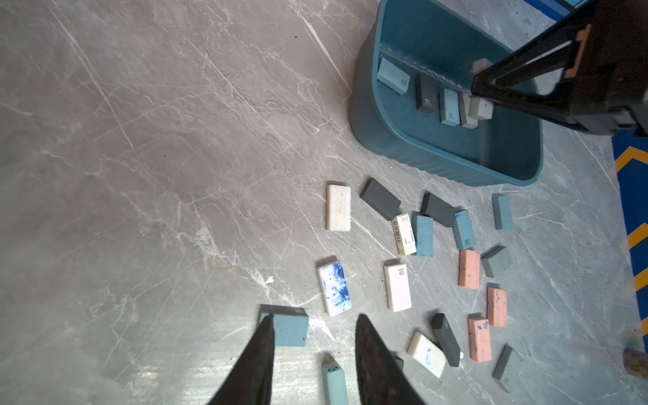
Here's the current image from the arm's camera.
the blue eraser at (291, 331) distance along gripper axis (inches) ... 2.7
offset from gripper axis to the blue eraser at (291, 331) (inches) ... 0.9 to the left, 4.0 down
